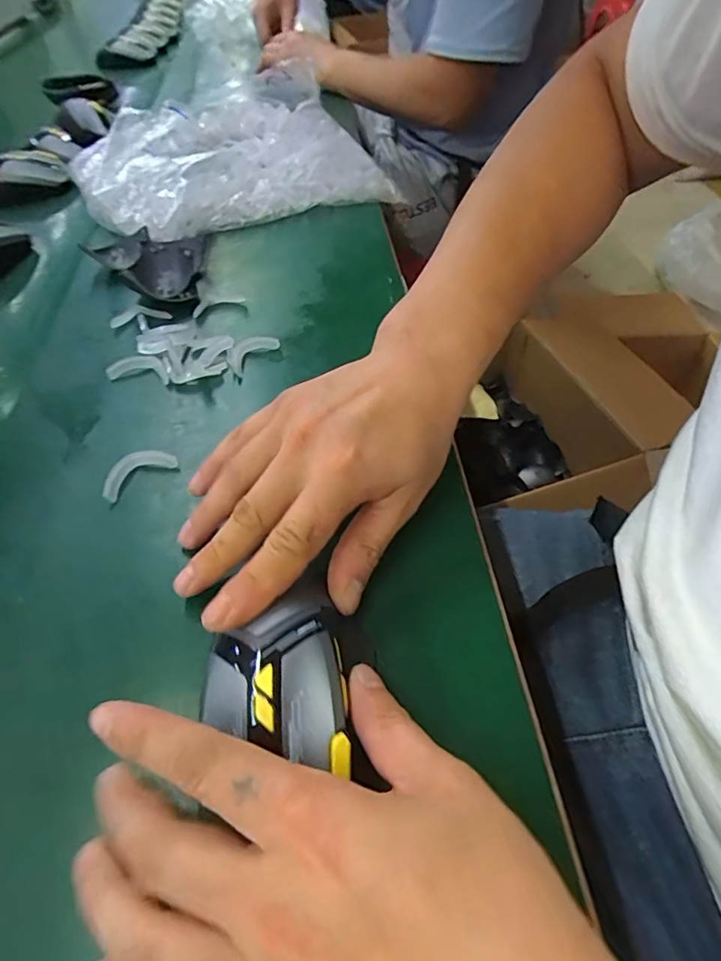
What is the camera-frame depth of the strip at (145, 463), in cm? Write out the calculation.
Edges: (102, 496), (175, 456)
Real size across the view ≈ 5.2 cm
Apparent size = sqrt((175 - 102)^2 + (496 - 456)^2) = 83 px
Focal length ≈ 530 px
Distance from the camera = focal length * real size / apparent size = 530 * 5.2 / 83 = 33.2 cm
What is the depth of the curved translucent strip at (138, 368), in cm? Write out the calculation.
Edges: (105, 369), (169, 374)
Real size across the view ≈ 4.7 cm
Apparent size = sqrt((169 - 105)^2 + (374 - 369)^2) = 64 px
Distance from the camera = focal length * real size / apparent size = 530 * 4.7 / 64 = 38.9 cm
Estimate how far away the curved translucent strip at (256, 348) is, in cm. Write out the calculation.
Edges: (233, 373), (278, 339)
Real size across the view ≈ 4.4 cm
Apparent size = sqrt((278 - 233)^2 + (373 - 339)^2) = 56 px
Distance from the camera = focal length * real size / apparent size = 530 * 4.4 / 56 = 41.6 cm
